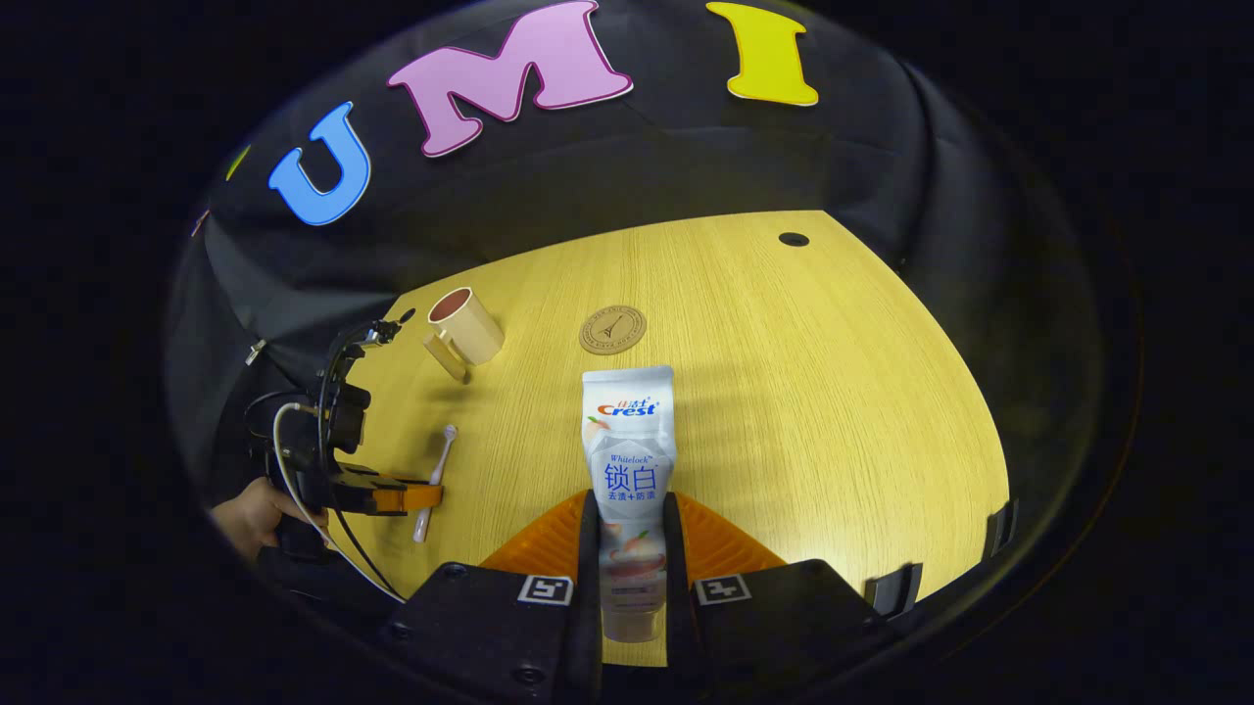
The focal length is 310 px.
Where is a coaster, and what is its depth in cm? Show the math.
Pixel: (611, 330)
Edges: (580, 330), (645, 330)
Span in the image = 645 - 580 = 65 px
Actual span ~ 9.3 cm
Distance = focal length * actual span / span in the image = 310 * 9.3 / 65 = 44.4 cm
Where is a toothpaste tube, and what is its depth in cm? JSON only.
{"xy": [628, 461], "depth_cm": 12.7}
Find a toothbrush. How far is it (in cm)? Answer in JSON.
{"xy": [438, 470], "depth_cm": 32.9}
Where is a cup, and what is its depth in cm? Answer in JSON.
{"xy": [467, 322], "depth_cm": 40.2}
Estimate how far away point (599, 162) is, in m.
0.444
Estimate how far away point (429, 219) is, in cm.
50.0
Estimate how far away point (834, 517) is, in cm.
20.0
